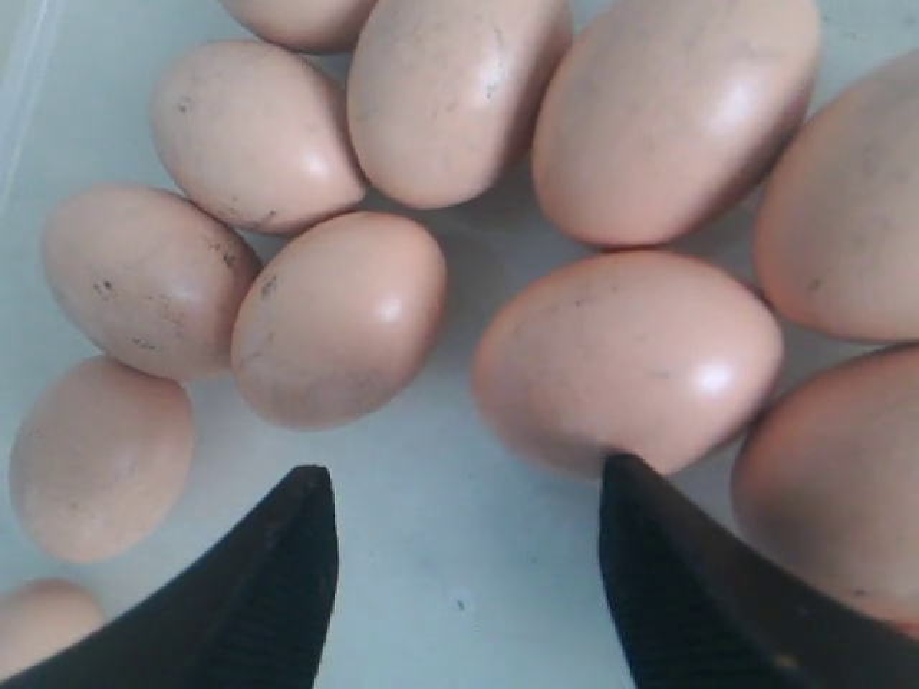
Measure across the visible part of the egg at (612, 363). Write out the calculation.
Real span ~ 5.5 cm
Opposite edges: (472, 369), (782, 357)
Span in pixels = sqrt((782 - 472)**2 + (369 - 357)**2) = 310 px
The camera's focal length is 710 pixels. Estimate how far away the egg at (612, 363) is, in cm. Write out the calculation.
Depth = focal length * real span / span in pixels = 710 * 5.5 / 310 = 12.6 cm
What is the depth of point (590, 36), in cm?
12.6
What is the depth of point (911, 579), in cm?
10.3
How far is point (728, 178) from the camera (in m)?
0.118
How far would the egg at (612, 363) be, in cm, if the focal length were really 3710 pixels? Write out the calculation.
Depth = focal length * real span / span in pixels = 3710 * 5.5 / 310 = 65.8 cm
